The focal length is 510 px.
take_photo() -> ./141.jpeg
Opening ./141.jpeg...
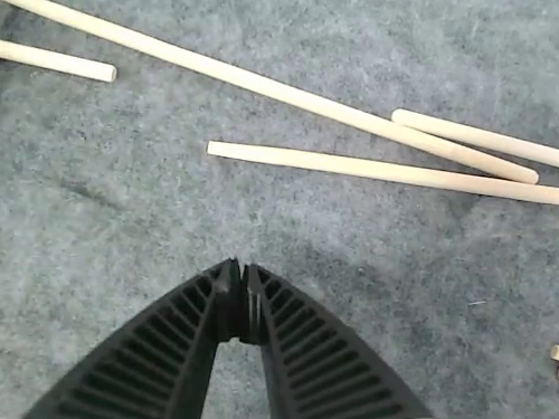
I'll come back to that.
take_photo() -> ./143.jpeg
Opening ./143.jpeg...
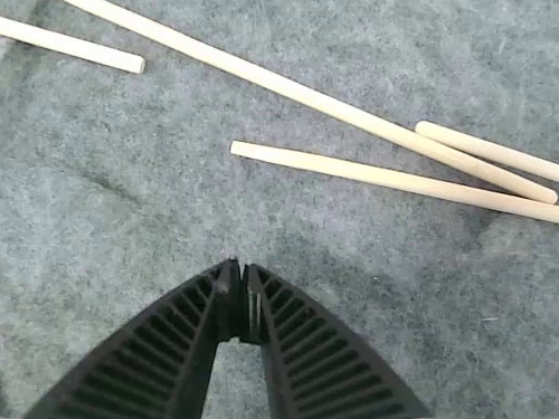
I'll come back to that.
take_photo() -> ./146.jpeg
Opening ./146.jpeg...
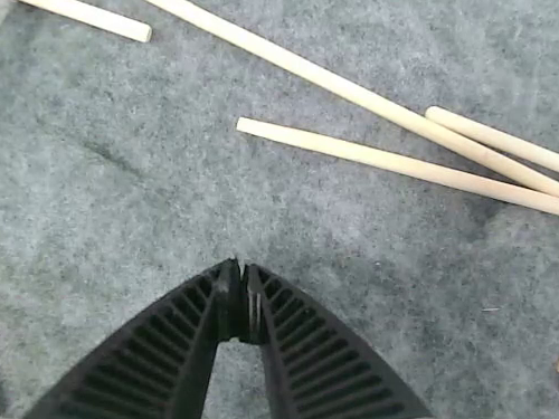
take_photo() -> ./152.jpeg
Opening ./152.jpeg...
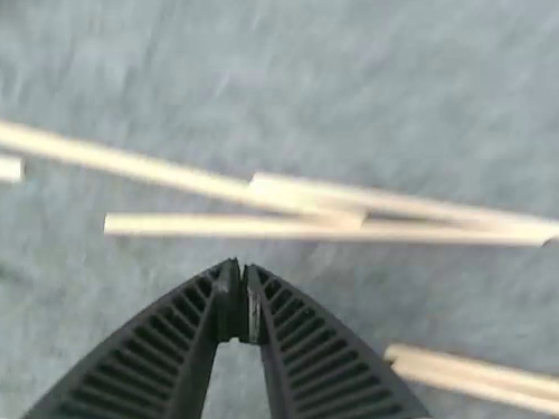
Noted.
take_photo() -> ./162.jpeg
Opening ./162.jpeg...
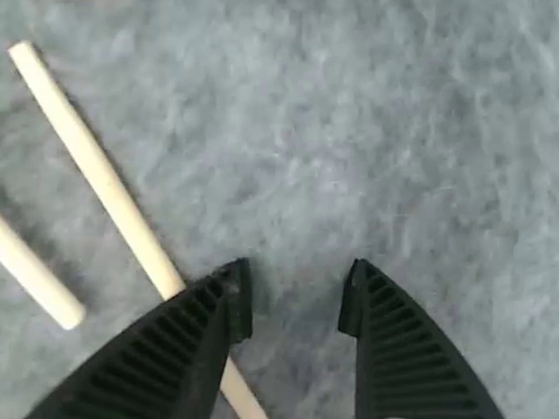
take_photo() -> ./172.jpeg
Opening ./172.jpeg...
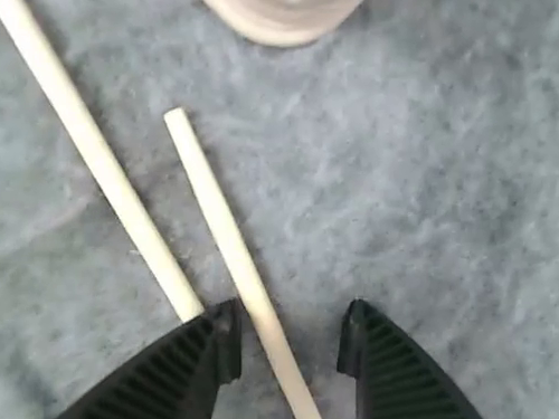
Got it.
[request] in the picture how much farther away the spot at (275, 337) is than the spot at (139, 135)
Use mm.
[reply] 20 mm
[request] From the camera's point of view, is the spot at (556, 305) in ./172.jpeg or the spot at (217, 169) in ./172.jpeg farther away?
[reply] The spot at (556, 305) in ./172.jpeg
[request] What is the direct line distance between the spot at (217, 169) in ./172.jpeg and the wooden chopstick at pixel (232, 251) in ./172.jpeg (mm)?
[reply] 20 mm
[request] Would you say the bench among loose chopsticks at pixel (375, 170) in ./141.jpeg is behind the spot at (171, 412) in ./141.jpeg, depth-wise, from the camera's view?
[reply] Yep
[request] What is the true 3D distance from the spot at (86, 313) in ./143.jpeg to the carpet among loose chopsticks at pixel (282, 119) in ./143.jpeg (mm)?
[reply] 87 mm
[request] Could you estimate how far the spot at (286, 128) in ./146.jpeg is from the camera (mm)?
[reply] 162 mm
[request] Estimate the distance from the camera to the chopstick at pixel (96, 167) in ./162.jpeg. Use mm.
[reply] 110 mm
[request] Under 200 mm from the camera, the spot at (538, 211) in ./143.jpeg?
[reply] Yep
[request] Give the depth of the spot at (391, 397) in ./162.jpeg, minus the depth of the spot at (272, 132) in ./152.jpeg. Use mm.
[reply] -157 mm
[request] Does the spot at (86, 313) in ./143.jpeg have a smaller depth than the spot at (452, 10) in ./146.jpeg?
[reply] Yep
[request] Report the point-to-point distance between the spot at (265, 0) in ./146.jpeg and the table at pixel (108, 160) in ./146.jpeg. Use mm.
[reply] 76 mm
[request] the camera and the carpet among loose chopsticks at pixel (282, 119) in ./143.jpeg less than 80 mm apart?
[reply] Nope
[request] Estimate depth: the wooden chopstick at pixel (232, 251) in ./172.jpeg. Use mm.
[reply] 122 mm
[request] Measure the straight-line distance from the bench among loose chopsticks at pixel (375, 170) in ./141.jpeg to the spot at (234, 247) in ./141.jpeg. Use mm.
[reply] 53 mm
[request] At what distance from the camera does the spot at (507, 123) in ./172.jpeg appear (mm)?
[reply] 130 mm
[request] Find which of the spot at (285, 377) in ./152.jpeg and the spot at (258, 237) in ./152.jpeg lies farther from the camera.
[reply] The spot at (258, 237) in ./152.jpeg
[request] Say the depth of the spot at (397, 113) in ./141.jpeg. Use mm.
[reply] 172 mm
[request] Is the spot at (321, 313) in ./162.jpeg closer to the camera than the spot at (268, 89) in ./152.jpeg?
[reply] Yep
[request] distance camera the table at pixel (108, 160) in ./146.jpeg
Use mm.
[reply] 155 mm
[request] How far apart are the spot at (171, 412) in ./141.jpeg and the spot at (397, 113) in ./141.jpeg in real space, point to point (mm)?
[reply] 124 mm
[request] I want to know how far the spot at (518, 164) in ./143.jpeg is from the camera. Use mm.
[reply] 172 mm
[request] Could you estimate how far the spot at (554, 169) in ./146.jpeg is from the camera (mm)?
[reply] 171 mm
